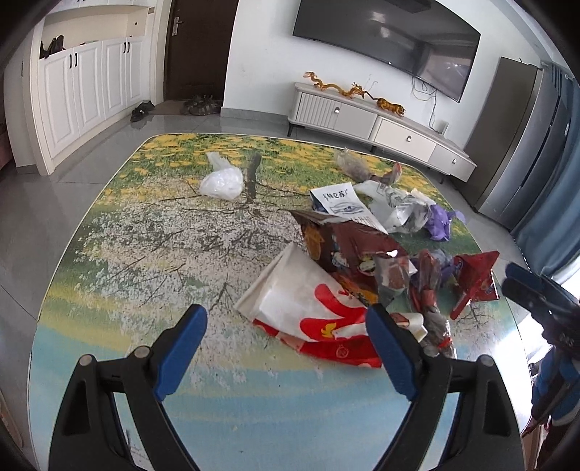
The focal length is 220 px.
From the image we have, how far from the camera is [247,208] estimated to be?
23.7 cm

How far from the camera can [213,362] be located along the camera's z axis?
0.424 feet

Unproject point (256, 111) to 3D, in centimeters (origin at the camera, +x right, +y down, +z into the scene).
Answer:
(-26.2, -113.7, 165.5)

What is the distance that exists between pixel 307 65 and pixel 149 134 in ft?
4.401

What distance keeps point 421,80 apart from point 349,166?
1.898 meters

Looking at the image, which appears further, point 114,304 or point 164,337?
point 114,304

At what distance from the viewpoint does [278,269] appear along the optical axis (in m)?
0.151

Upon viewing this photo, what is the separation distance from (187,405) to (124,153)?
162.3 cm

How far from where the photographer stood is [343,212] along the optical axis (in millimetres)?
216

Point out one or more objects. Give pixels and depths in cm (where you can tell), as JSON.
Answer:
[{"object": "desk", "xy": [120, 254], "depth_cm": 16.6}, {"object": "grey refrigerator", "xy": [522, 145]}, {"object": "dark brown snack bag", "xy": [348, 250], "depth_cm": 14.2}, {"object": "knotted clear bag", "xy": [222, 181]}, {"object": "blue curtain", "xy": [558, 203]}]

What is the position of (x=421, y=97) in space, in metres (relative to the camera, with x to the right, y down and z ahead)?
(1.187, -1.301, 1.383)

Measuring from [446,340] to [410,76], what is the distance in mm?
2085

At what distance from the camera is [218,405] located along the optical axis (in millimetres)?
110

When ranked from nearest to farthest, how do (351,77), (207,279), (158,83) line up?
(207,279)
(351,77)
(158,83)

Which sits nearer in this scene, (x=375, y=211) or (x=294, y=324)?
(x=294, y=324)

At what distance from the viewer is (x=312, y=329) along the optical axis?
143 mm

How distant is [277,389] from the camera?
0.412ft

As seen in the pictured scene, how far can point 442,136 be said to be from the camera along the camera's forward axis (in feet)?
5.153
